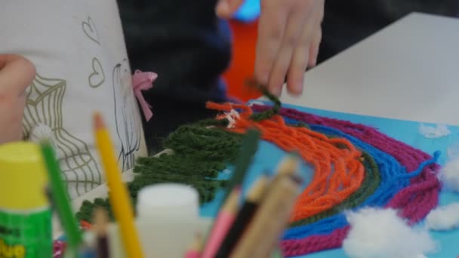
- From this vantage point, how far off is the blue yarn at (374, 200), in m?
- 0.777 m
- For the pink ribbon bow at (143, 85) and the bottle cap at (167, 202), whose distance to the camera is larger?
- The pink ribbon bow
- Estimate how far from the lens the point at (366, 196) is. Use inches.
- 30.7 in
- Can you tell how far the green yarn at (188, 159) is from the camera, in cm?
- 83.6 cm
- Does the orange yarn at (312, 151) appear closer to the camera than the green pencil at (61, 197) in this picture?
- Nope
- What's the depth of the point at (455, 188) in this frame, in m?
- 0.808 m
